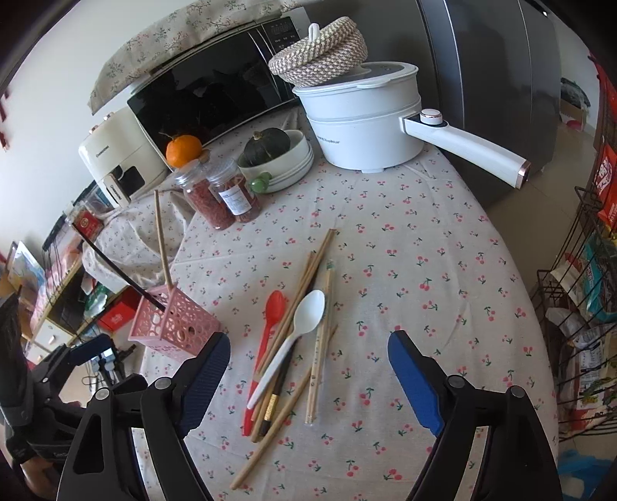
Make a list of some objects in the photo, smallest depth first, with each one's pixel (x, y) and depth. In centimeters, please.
1. wooden chopstick: [255, 436], 20.9 cm
2. wooden chopstick: [290, 404], 22.5 cm
3. pink plastic basket: [179, 333], 24.5 cm
4. wooden chopstick: [323, 328], 26.0 cm
5. white plastic spoon: [308, 313], 27.4 cm
6. wooden chopstick: [280, 333], 27.5 cm
7. wooden chopstick: [284, 325], 28.0 cm
8. white electric pot: [371, 118], 30.4 cm
9. red plastic spoon: [275, 304], 30.4 cm
10. glass jar: [192, 177], 35.3 cm
11. glass jar: [225, 177], 35.6 cm
12. orange fruit: [182, 149], 39.2 cm
13. dark green pumpkin: [265, 145], 40.7 cm
14. white bowl: [300, 148], 40.9 cm
15. white bowl: [282, 182], 43.1 cm

